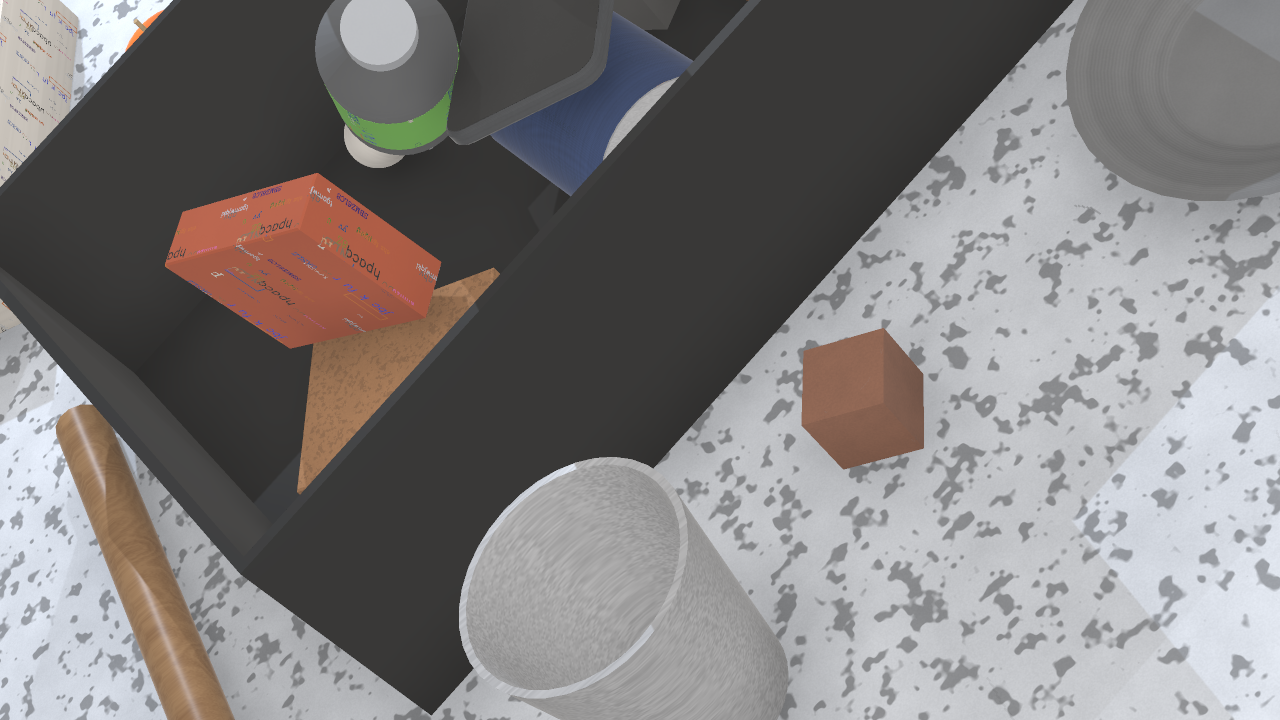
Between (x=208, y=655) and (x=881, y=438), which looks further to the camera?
(x=208, y=655)

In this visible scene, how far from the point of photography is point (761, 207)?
3.229 feet

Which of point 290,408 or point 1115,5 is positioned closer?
point 1115,5

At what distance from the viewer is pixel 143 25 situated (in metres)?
1.262

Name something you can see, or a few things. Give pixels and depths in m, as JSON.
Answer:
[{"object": "cup", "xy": [603, 593], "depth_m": 0.935}, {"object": "box", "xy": [304, 262], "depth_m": 1.045}]

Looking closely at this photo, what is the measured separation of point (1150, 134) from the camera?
95.5 cm

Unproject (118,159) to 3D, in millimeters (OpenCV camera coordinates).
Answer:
(-234, -90, 1164)

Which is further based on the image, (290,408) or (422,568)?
(290,408)

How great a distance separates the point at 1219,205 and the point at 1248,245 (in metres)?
0.023

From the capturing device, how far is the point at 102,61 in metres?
1.384

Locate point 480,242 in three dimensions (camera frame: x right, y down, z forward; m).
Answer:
(-0.070, -0.052, 1.136)

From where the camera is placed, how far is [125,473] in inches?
45.70

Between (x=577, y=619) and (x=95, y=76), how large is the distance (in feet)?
1.892

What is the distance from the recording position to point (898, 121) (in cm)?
100.4

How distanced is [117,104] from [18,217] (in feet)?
0.218

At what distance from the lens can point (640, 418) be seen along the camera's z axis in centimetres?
99.8

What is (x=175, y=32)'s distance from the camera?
115.2 cm
